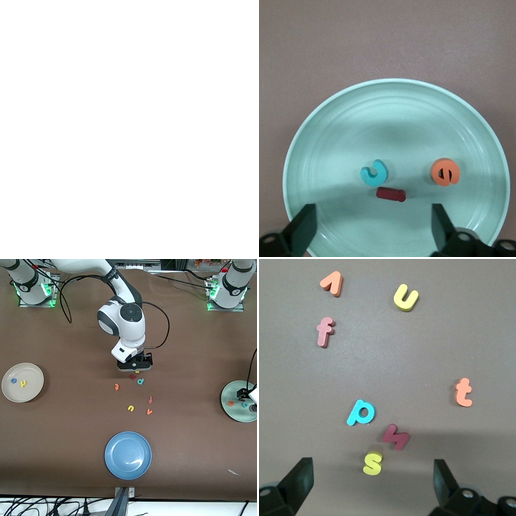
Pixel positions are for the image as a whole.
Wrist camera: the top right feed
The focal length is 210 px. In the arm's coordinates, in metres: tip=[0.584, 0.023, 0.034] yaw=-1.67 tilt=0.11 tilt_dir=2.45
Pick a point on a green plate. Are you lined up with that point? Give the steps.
Green plate: pixel (482, 139)
Going straight down, the gripper lands at: (378, 190)
Gap right in the image ≈ 0.091 m
Gap up in the image ≈ 0.050 m
Image right, in the arm's axes = (cos(yaw), sin(yaw)) = (cos(-1.67), sin(-1.67)) = (-0.099, -0.995)
Image up, in the arm's axes = (-sin(yaw), cos(yaw)) = (0.995, -0.099)
Move = gap right · image right + gap up · image up = 0.091 · (-0.099, -0.995) + 0.050 · (0.995, -0.099) = (0.041, -0.095) m
New position = tip + move = (0.584, 0.023) + (0.041, -0.095) = (0.625, -0.072) m
Length of the move = √(0.041² + (-0.095)²) = 0.103 m
Lined up (within 0.02 m)? 0.103 ≥ 0.02, so no
